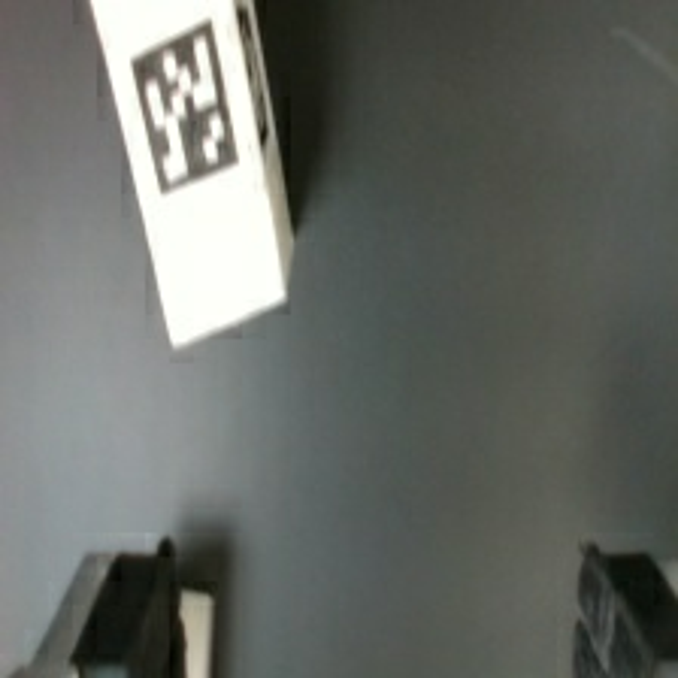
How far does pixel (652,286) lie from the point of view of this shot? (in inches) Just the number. 6.2
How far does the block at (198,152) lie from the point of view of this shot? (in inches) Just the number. 4.5
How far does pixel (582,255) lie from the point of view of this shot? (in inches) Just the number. 6.1
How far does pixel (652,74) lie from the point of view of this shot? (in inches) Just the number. 5.6
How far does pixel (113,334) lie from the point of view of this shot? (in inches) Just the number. 6.1
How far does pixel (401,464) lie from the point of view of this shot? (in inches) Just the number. 6.7
